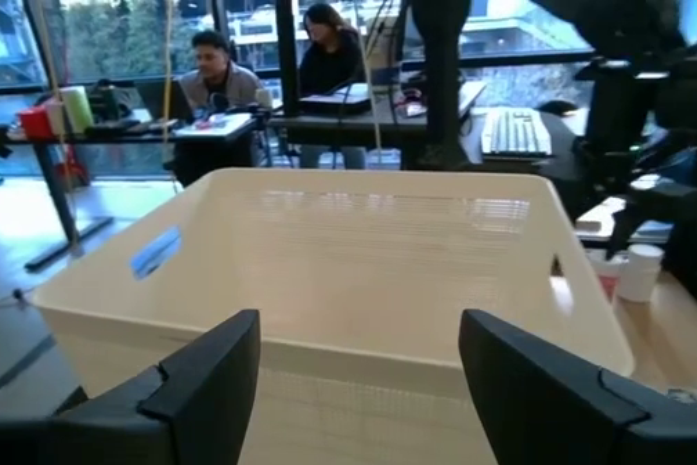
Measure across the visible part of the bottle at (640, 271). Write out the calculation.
True span ≈ 7.7 cm
Edges: (631, 300), (649, 245)
Apparent span = √((649 − 631)² + (300 − 245)²) = 58 px
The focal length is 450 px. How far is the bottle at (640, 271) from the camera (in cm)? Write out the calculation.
Depth = focal length × true span / apparent span = 450 × 7.7 / 58 = 59.7 cm
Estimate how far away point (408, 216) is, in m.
0.497
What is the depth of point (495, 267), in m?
0.487
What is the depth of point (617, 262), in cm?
57.7
